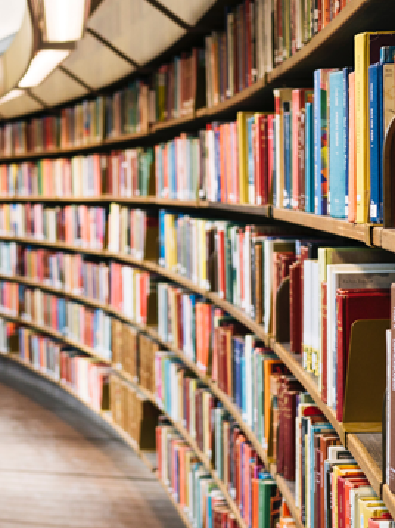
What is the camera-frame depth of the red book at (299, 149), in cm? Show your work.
Edges: (302, 88), (294, 209)
Physical size parallel to the image plane ≈ 29.5 cm
Size in the image = √((302 - 294)² + (209 - 88)²) = 121 px
Focal length ≈ 730 px
Distance from the camera = focal length · physical size / size in the image = 730 · 29.5 / 121 = 178.0 cm
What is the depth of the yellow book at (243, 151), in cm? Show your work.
Edges: (245, 111), (240, 202)
Physical size parallel to the image plane ≈ 29.1 cm
Size in the image = √((245 - 240)² + (202 - 111)²) = 91 px
Distance from the camera = focal length · physical size / size in the image = 730 · 29.1 / 91 = 233.4 cm
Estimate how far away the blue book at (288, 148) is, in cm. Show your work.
Edges: (287, 101), (287, 208)
Physical size parallel to the image plane ≈ 27.7 cm
Size in the image = 208 - 101 = 107 px
Distance from the camera = focal length · physical size / size in the image = 730 · 27.7 / 107 = 189.0 cm
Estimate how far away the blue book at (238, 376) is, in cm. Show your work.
Edges: (238, 335), (238, 407)
Physical size parallel to the image plane ≈ 23.8 cm
Size in the image = 407 - 335 = 72 px
Distance from the camera = focal length · physical size / size in the image = 730 · 23.8 / 72 = 241.3 cm
